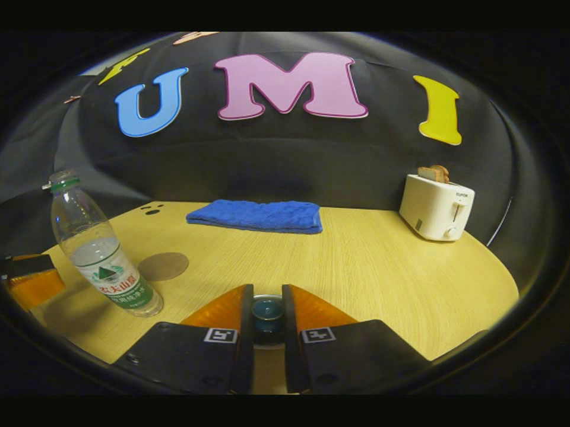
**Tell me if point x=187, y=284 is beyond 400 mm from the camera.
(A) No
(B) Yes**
(A)

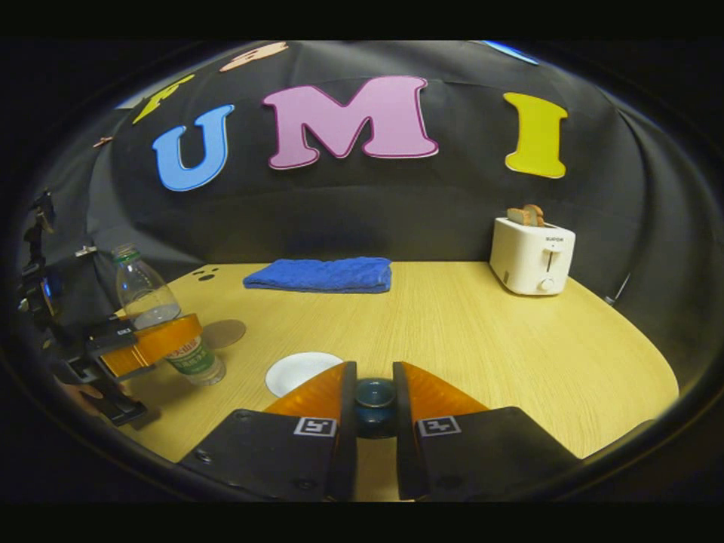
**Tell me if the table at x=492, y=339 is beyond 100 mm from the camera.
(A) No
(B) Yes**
(B)

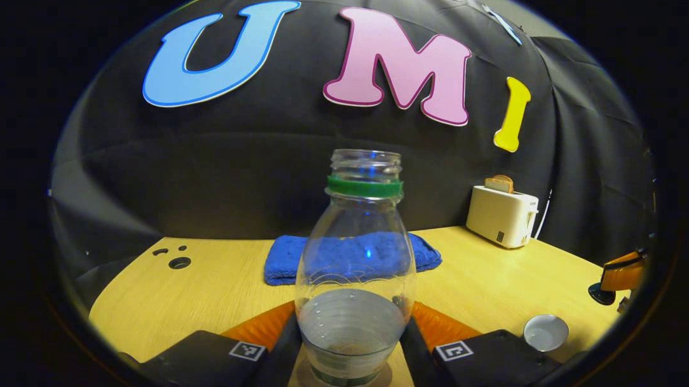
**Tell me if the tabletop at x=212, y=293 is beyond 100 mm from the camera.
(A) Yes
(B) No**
(A)

